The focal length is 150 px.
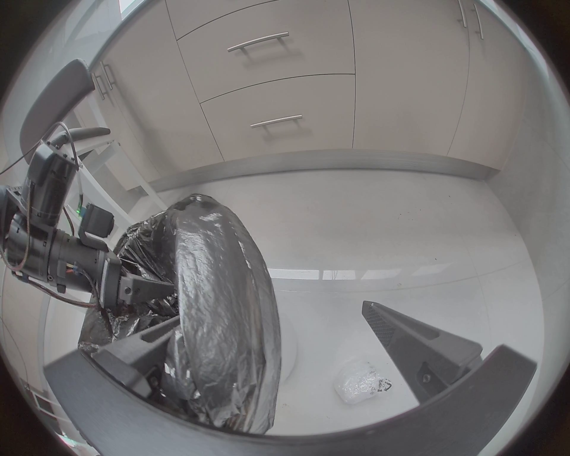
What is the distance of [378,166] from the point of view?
20.57 inches

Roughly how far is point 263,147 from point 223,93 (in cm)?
21.3

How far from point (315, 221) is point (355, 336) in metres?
0.297

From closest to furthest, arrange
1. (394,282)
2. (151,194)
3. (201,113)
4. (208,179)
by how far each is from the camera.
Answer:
(394,282), (201,113), (151,194), (208,179)

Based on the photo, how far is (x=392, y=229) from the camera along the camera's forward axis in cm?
36.4

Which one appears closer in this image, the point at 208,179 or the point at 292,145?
the point at 292,145

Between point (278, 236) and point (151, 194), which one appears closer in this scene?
point (278, 236)

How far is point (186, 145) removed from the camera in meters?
0.477

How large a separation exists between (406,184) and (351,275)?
1.369 ft

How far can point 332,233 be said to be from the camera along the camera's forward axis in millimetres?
393

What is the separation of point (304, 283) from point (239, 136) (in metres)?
0.479

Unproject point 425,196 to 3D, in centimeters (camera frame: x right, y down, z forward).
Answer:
(48.6, -10.7, 41.2)

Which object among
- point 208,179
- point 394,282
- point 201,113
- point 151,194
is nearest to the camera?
point 394,282

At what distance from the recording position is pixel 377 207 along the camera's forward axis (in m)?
0.418

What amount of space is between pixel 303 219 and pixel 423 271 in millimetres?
339

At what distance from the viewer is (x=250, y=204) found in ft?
1.701

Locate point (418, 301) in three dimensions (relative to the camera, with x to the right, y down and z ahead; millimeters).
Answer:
(286, 158, 245)

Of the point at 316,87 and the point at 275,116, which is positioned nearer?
the point at 316,87

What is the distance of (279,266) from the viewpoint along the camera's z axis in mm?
361

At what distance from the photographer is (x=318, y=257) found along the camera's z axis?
0.358 m

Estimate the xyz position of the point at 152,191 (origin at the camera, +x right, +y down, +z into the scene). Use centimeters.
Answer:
(-54.9, -15.1, 50.6)

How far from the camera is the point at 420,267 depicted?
0.943ft

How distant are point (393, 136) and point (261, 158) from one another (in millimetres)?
470
